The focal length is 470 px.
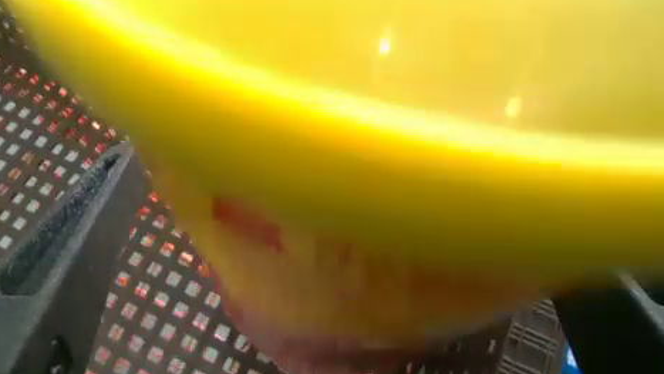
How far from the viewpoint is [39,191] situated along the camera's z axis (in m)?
0.244

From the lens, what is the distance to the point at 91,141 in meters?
0.258

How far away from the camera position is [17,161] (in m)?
0.250

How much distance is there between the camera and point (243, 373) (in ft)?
0.693

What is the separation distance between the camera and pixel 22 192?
0.244 meters
